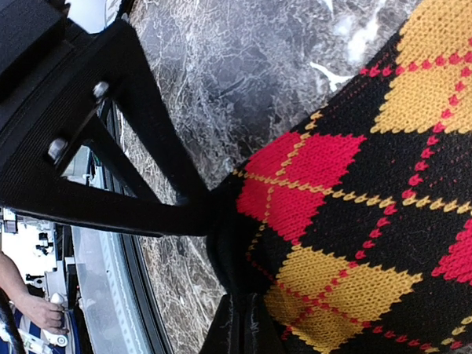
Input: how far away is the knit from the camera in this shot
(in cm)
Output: About 6 centimetres
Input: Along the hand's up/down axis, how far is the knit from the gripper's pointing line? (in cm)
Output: Up 5 centimetres
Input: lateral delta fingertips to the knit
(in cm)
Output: Right 3 centimetres
